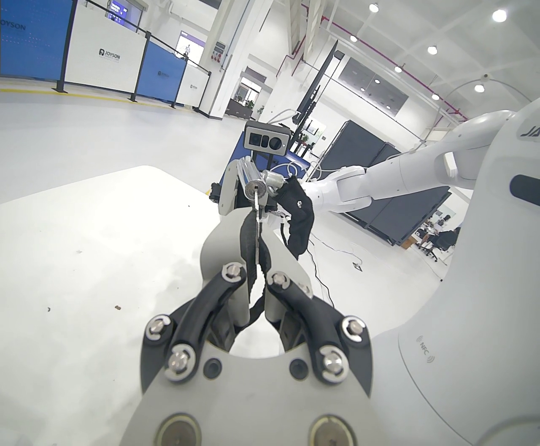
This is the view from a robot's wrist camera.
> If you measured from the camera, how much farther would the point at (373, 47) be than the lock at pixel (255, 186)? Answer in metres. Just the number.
4.90
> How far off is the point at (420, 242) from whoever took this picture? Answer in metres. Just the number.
5.34
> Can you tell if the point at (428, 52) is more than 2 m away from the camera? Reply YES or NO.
YES
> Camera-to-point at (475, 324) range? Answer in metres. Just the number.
0.21
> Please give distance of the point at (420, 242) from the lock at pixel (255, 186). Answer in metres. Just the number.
6.82
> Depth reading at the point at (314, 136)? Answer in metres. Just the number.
6.21
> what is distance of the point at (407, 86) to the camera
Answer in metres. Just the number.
5.25
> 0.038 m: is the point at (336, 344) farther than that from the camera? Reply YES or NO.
YES
